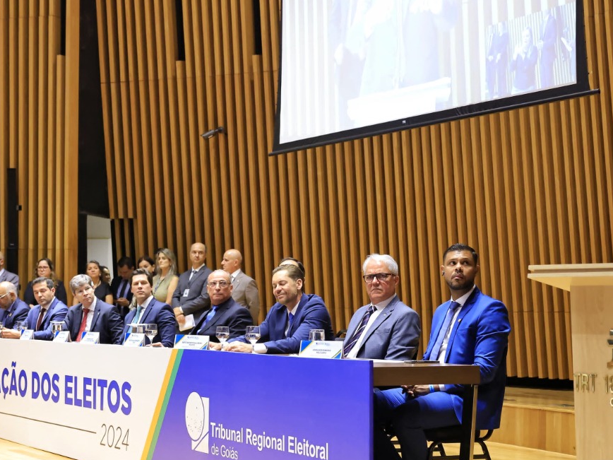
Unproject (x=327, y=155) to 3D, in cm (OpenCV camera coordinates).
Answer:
(19, -66, 852)

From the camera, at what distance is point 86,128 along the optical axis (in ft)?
35.0

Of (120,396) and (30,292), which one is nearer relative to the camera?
(120,396)

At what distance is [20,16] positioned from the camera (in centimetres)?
1011

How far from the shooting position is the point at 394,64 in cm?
671

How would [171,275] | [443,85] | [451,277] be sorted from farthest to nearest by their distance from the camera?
[171,275], [443,85], [451,277]

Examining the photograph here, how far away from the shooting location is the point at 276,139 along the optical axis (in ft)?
25.2

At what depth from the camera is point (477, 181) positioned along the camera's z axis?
24.3 ft

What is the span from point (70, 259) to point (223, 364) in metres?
6.29

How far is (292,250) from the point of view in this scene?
8.79 m

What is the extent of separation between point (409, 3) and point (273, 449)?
12.9 ft

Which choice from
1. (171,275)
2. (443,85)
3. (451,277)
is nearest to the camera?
(451,277)

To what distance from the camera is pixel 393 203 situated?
8.04 m

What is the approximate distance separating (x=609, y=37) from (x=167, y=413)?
4.16m

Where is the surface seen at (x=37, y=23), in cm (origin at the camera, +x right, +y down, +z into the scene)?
(-281, -215, 1009)

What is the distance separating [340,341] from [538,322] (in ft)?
12.7

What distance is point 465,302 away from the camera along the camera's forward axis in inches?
150

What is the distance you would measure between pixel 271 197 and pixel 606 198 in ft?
10.8

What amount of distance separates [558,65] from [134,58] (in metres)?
5.37

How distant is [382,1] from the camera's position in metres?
6.80

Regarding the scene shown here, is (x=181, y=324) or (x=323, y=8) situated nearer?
(x=181, y=324)

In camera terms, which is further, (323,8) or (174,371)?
(323,8)

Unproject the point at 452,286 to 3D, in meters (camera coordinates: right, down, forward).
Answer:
(0.59, 0.23, 3.81)
